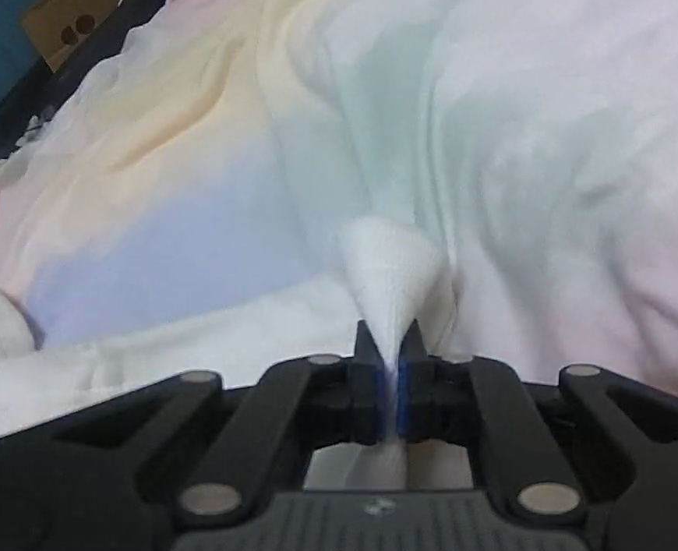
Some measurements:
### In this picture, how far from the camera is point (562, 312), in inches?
around 5.3 in

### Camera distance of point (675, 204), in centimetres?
around 12.0 cm

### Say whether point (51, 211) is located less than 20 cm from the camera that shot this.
no

